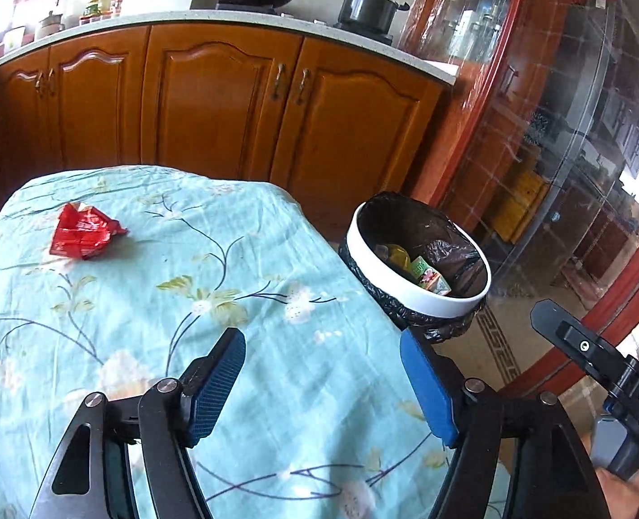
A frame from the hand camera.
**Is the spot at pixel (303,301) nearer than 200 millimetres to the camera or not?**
no

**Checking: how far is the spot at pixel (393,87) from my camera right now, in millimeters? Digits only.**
693

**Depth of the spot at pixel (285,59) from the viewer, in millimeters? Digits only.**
616

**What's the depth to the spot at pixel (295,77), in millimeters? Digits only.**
657

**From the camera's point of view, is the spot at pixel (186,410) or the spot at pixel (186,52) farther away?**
spot at pixel (186,52)

